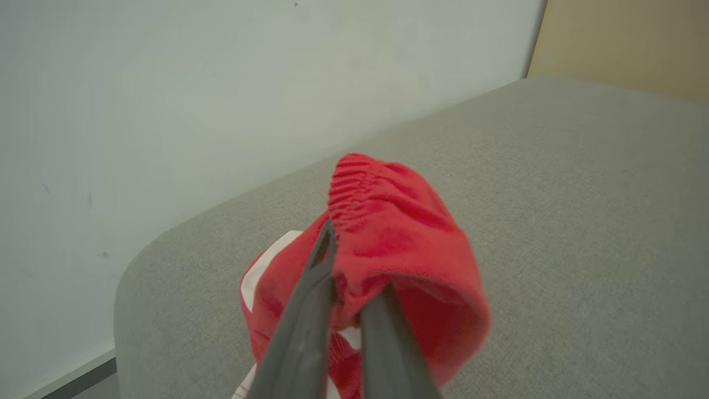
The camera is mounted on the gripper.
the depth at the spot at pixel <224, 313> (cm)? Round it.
18 cm
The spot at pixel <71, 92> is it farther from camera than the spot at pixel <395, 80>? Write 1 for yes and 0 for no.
0
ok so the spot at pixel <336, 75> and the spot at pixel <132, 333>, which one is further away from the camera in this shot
the spot at pixel <336, 75>
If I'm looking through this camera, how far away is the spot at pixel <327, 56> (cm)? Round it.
45 cm
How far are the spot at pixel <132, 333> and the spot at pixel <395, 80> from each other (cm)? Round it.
59 cm
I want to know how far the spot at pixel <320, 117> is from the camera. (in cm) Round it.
51 cm
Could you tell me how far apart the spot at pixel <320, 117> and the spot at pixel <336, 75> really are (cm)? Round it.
8 cm
